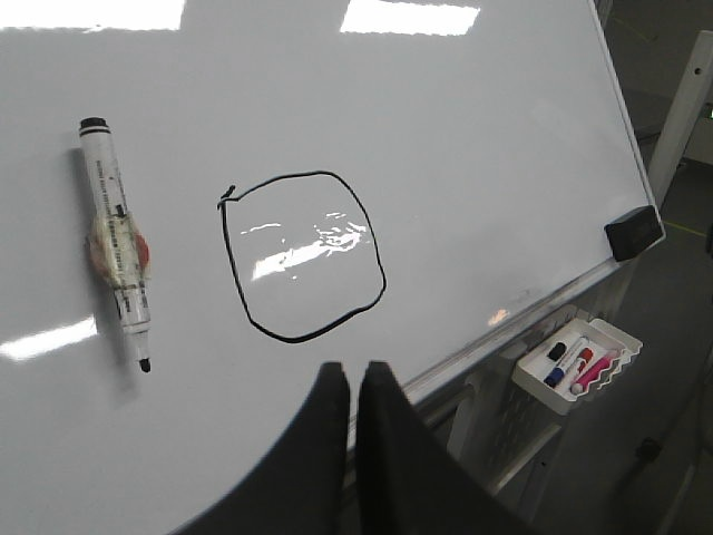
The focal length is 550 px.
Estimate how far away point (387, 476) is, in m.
0.07
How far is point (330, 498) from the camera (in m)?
0.07
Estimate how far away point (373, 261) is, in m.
0.45
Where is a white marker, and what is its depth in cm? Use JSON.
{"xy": [115, 234], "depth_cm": 28.8}
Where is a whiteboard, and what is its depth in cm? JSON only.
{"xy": [471, 122], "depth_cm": 57.4}
